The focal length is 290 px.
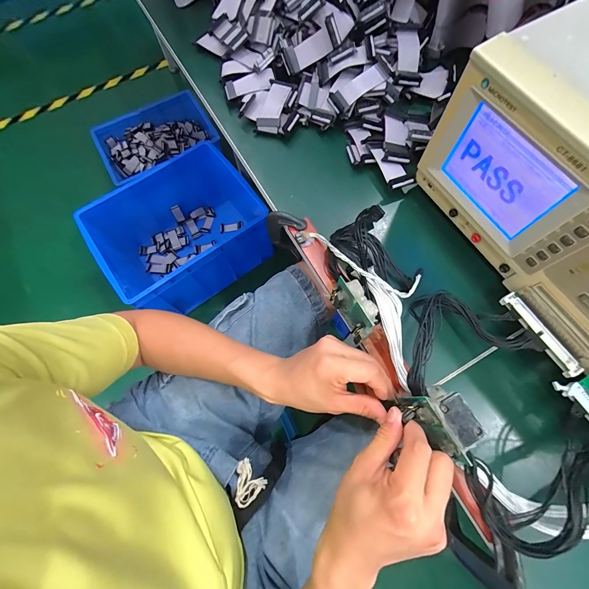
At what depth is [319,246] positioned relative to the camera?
403mm

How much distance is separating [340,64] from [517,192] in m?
0.327

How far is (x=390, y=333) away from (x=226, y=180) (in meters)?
1.131

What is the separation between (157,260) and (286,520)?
1.139 metres

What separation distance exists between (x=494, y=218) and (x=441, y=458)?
262 mm

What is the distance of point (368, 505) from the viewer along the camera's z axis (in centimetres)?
23.0

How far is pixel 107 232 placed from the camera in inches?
42.65

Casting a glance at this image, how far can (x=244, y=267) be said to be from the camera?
1.147m

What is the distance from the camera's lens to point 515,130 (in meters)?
0.269

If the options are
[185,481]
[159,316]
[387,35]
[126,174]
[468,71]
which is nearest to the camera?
[468,71]

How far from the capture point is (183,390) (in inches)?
16.62

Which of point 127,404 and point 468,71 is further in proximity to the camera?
point 127,404

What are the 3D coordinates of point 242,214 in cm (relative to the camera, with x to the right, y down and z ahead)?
(-23.1, -35.6, 130.0)

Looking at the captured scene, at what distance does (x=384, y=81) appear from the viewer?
424mm

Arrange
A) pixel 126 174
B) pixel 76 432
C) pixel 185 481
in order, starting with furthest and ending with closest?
1. pixel 126 174
2. pixel 185 481
3. pixel 76 432

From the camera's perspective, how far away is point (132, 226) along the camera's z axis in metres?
1.219

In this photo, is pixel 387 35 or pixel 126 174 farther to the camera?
pixel 126 174

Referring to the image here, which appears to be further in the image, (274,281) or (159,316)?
(274,281)

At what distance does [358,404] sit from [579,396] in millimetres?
226

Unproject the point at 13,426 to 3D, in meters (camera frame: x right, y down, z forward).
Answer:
(-0.194, 0.091, 0.202)

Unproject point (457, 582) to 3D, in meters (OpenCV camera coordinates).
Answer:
(0.505, 0.894, 0.907)

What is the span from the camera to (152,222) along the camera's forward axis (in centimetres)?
130.6

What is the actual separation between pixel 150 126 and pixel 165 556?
1.664m
